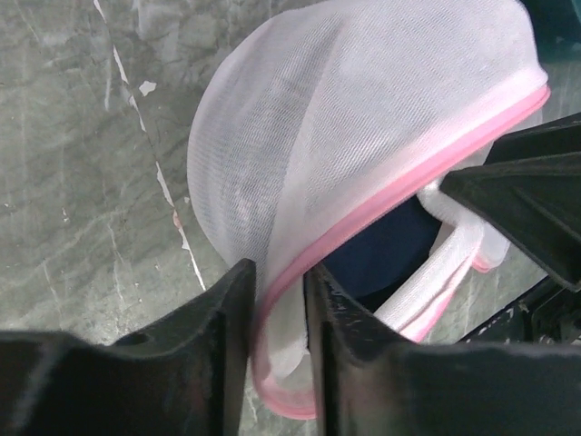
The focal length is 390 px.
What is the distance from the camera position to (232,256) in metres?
0.174

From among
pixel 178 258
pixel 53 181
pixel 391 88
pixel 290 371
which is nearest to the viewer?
pixel 391 88

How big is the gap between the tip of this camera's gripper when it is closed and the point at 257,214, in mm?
23

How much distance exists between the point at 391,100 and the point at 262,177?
0.056m

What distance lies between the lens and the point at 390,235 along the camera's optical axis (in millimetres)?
211

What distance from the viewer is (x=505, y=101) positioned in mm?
120

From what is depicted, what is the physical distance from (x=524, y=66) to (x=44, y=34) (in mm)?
197

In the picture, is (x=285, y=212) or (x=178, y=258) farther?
(x=178, y=258)

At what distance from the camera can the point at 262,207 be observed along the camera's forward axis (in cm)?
15.3

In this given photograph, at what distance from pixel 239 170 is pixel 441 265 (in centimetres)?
10.9

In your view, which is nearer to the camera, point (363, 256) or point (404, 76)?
point (404, 76)

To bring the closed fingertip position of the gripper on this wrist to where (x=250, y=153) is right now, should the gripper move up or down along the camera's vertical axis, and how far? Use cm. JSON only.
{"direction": "up", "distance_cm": 4.5}

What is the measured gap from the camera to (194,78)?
0.210m

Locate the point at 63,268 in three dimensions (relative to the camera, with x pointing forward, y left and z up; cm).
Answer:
(19.1, 11.1, -2.5)

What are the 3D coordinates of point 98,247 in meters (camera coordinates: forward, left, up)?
(0.198, 0.096, -0.015)

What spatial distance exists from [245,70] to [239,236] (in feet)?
0.247

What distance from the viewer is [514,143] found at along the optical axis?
0.653ft

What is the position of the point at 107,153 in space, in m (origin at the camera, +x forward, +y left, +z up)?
(0.195, 0.090, 0.032)

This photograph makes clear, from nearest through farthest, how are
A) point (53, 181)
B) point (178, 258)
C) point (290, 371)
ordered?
point (290, 371), point (53, 181), point (178, 258)

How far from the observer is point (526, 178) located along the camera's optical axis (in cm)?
17.0

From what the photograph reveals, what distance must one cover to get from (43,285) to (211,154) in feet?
0.341

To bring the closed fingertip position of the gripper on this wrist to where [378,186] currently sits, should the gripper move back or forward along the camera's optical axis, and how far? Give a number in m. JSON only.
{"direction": "back", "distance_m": 0.031}

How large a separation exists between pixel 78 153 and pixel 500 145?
0.212 m

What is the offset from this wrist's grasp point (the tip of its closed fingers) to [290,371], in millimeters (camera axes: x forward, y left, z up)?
(3, -4, -41)

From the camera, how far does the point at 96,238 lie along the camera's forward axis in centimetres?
19.7

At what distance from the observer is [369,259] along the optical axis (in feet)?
0.682

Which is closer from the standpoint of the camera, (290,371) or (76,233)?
(290,371)
